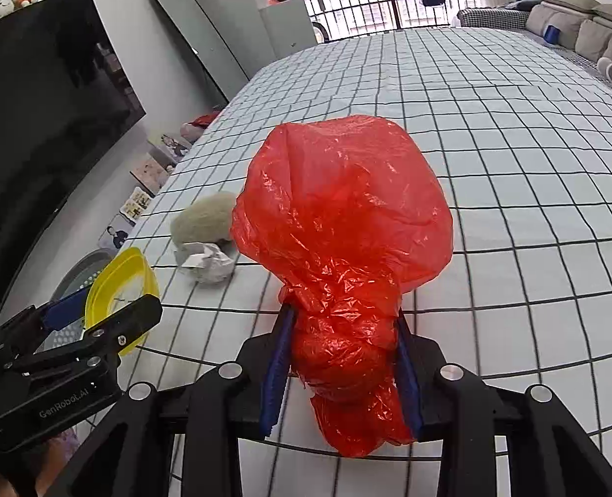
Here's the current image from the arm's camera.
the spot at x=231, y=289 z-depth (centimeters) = 24.8
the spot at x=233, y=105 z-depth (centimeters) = 63.2
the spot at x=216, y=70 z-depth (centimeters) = 169.6
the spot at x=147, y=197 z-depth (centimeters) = 123.1
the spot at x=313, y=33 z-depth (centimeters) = 182.1
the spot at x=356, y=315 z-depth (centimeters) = 9.8
